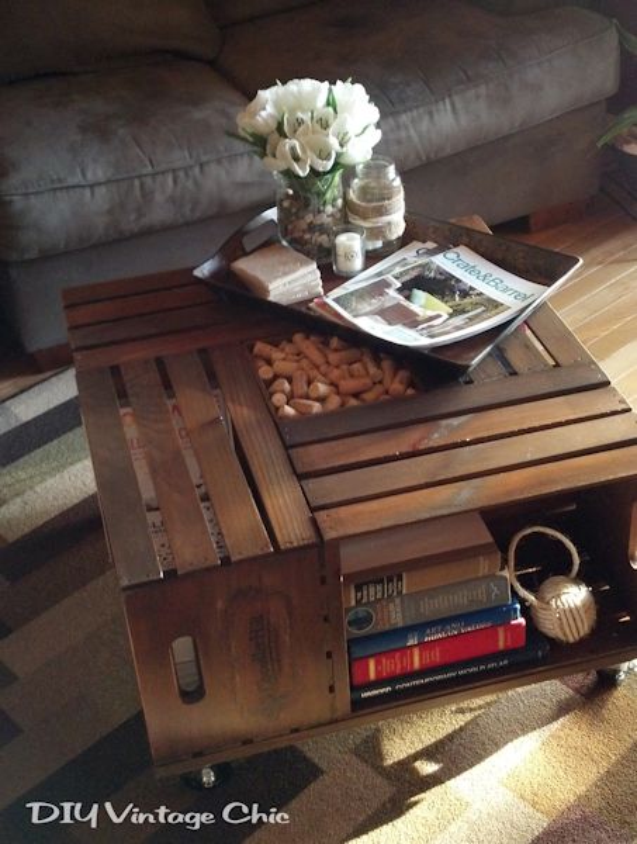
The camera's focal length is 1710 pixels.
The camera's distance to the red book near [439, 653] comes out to 2.40 m.
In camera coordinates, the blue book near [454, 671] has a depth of 2.40 m.
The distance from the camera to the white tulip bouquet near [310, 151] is 2.57 m.
